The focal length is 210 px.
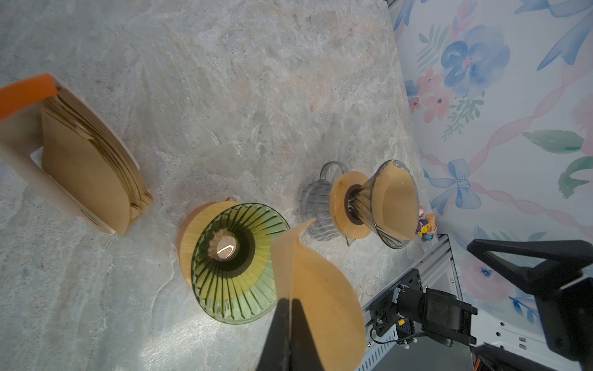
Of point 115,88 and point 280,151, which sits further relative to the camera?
point 280,151

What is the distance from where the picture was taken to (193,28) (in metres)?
0.331

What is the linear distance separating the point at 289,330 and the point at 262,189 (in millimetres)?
303

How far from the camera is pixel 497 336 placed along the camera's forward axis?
0.374 m

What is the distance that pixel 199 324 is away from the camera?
299 mm

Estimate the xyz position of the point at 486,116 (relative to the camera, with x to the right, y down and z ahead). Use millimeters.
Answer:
(510, -180, 543)

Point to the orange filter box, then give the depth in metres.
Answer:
(86, 167), 0.213 metres

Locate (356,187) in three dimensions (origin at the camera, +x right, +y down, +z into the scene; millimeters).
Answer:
(103, -3, 331)

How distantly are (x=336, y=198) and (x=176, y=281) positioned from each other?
0.824 feet

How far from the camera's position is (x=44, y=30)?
245 millimetres

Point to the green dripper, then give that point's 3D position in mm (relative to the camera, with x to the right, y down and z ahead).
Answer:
(231,257), at (-69, 72, 238)

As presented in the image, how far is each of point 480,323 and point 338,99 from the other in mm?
504

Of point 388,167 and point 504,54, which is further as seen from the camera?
point 504,54

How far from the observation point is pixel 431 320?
0.409m

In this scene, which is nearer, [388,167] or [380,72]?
[388,167]

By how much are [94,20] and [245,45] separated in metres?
0.205

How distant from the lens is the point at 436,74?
2.017ft

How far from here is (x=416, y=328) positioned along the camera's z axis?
0.538m

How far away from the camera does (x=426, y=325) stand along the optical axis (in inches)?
16.22
